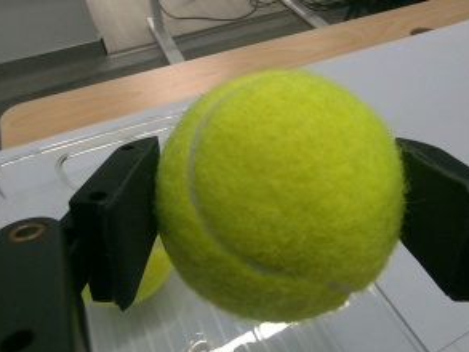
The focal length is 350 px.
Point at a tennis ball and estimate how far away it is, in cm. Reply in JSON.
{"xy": [279, 178], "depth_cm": 8.2}
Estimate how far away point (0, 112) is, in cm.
136.0
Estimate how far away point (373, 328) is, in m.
0.215
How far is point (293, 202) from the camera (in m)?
0.082
